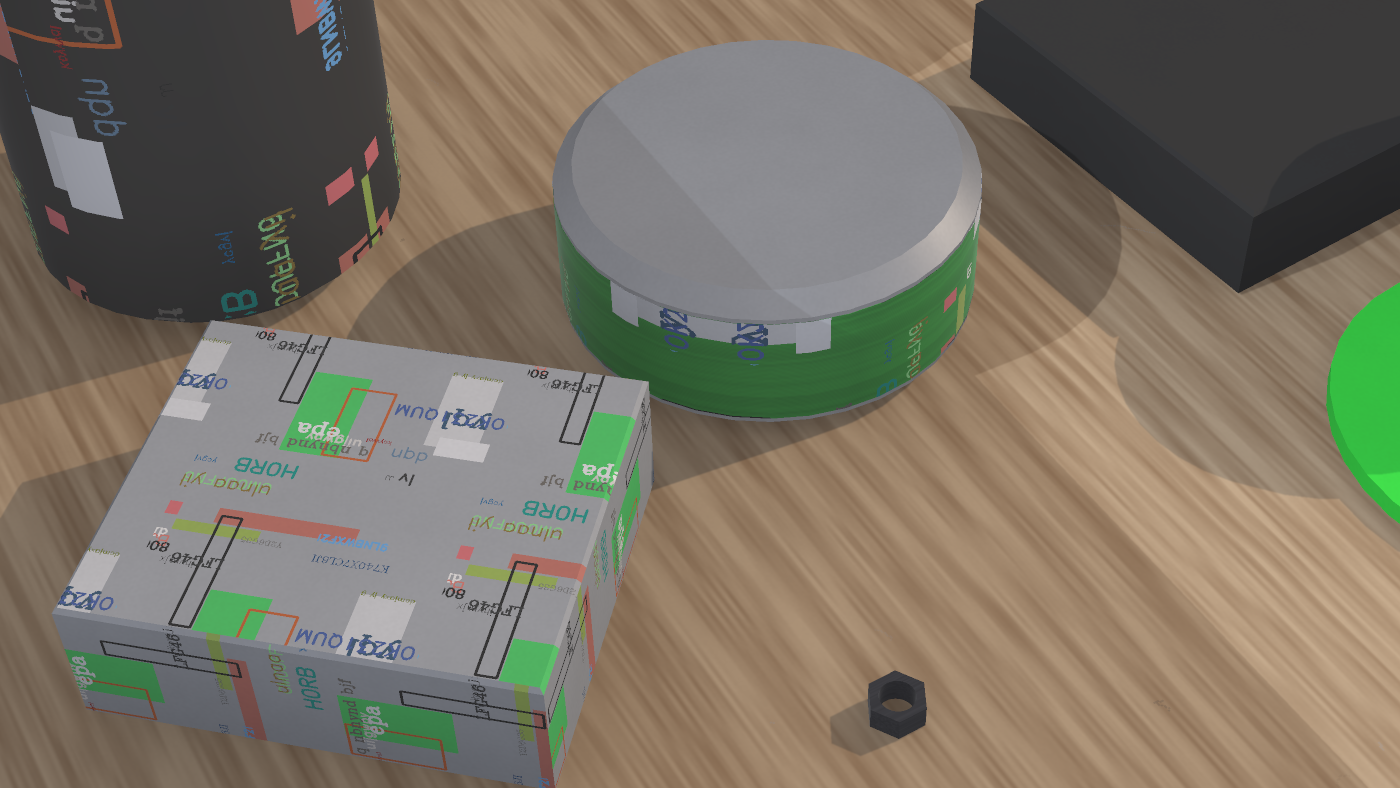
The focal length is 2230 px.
camera to the can @ <767, 229> distance pls about 0.425 metres
camera to the box @ <366, 552> distance pls about 0.379 metres
camera to the nut @ <897, 690> distance pls about 0.388 metres
camera to the spot at <57, 166> distance pls about 0.431 metres
camera to the spot at <102, 307> distance pls about 0.457 metres
